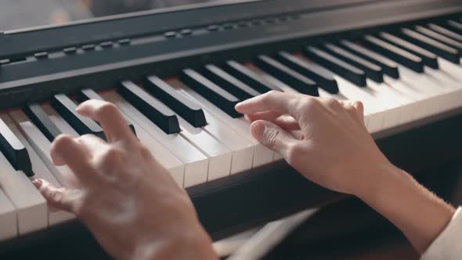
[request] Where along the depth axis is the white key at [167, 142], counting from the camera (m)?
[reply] 0.946 meters
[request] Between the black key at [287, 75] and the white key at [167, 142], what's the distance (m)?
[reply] 0.229 meters
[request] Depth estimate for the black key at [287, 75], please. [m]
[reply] 1.120 meters
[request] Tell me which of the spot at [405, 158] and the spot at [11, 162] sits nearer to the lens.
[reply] the spot at [11, 162]
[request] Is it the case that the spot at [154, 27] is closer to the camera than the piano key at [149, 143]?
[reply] nope
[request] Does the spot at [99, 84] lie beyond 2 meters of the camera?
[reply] nope
